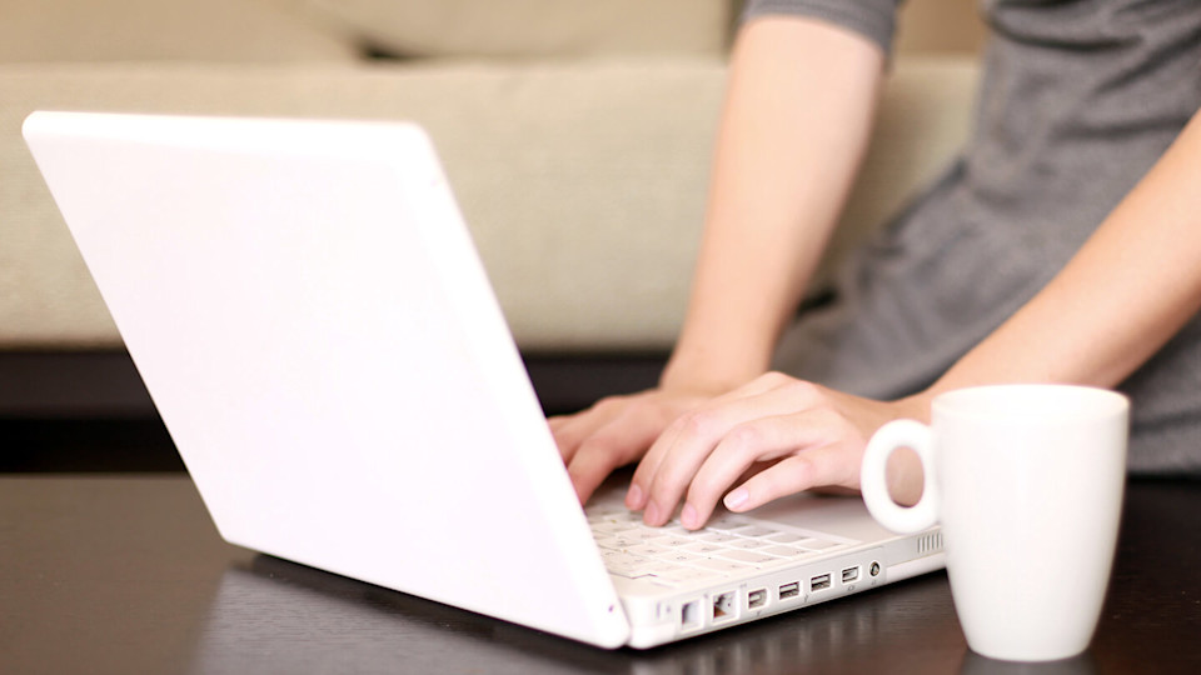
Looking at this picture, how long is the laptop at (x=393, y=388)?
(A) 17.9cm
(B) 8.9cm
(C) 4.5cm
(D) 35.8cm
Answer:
(D) 35.8cm
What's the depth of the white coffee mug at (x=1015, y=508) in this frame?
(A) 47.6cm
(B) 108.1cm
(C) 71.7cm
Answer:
(C) 71.7cm
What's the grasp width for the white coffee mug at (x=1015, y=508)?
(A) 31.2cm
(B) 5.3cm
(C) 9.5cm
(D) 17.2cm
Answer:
(C) 9.5cm
